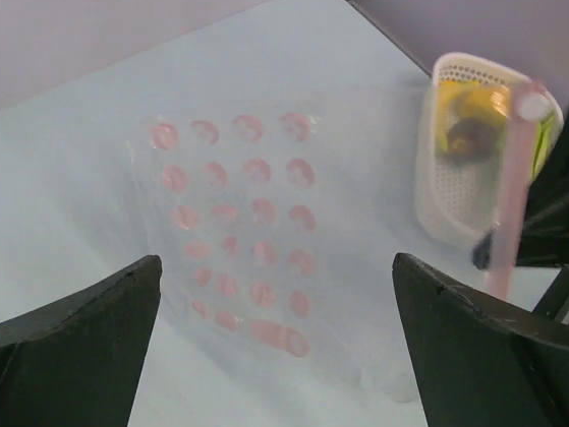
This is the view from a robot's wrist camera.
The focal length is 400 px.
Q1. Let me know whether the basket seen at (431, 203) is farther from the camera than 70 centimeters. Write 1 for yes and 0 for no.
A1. 0

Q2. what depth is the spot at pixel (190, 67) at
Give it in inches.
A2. 24.4

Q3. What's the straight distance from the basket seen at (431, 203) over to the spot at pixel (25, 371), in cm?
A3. 53.9

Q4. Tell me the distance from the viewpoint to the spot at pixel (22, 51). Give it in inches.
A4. 19.2

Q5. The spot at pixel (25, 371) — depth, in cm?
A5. 6.9

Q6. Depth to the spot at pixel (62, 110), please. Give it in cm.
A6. 53.5

